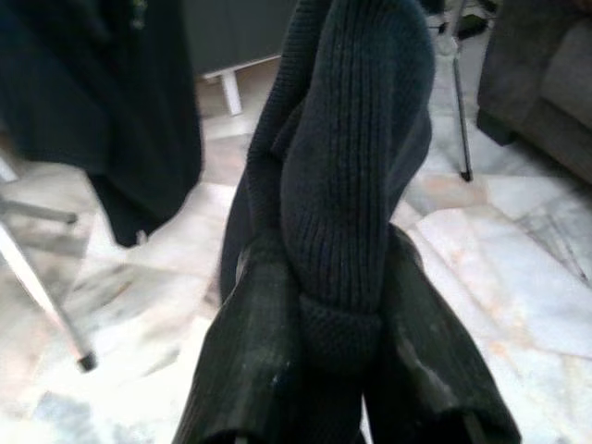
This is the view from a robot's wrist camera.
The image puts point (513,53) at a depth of 99.3 cm.
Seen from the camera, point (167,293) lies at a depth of 88.6 cm.
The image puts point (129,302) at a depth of 87.6 cm.
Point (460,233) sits 97.2 cm from the camera.
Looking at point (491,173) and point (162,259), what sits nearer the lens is point (162,259).
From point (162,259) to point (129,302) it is 13.0 cm.
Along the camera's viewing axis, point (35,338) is 83.0 cm out.
